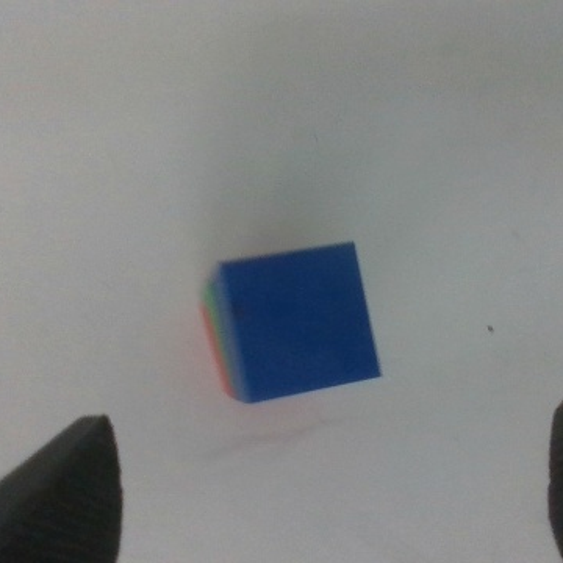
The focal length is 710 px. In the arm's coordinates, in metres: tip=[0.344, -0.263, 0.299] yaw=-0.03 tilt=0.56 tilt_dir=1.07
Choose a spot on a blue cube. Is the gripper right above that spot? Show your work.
Blue cube: pixel (297, 318)
Where the gripper would land: (195, 409)
Error right in the picture ≈ 0.025 m
Error up in the picture ≈ 0.037 m
Picture right, in the arm's axes = (cos(yaw), sin(yaw)) = (cos(-0.03), sin(-0.03)) = (1.000, -0.030)
Picture up, in the arm's axes = (-sin(yaw), cos(yaw)) = (0.030, 1.000)
Move = error right × picture right + error up × picture up = 0.025 × (1.000, -0.030) + 0.037 × (0.030, 1.000) = (0.026, 0.036) m
Target = tip + move = (0.344, -0.263) + (0.026, 0.036) = (0.370, -0.227) m
Length of the move = √(0.026² + 0.036²) = 0.044 m
Lined up (within 0.02 m)? 0.044 ≥ 0.02, so no
